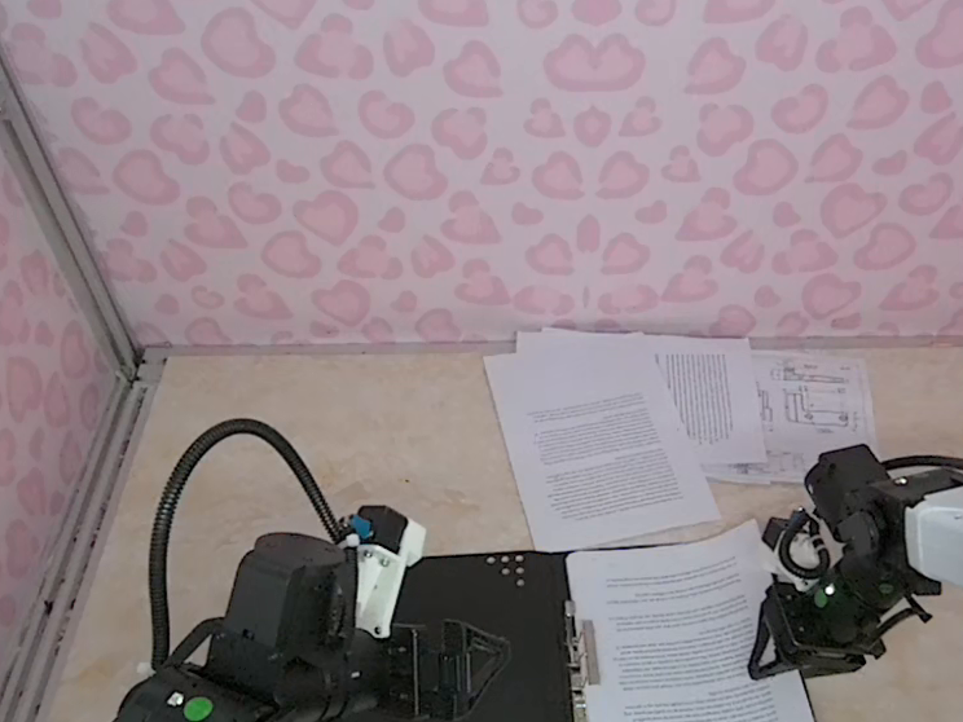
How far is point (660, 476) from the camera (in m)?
1.098
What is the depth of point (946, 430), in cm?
116.0
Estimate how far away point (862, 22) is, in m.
0.955
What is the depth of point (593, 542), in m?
1.044
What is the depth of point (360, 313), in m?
1.231
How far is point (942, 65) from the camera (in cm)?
98.0
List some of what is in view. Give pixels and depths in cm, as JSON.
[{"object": "large text paper sheet", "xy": [601, 452], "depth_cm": 112.1}, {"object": "back text paper sheet", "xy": [712, 381], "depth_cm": 118.9}]
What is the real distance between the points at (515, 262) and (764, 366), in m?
0.337
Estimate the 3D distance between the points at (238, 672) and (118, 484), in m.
0.631
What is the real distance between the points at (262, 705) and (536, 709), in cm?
40.0
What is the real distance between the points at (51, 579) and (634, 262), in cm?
76.0
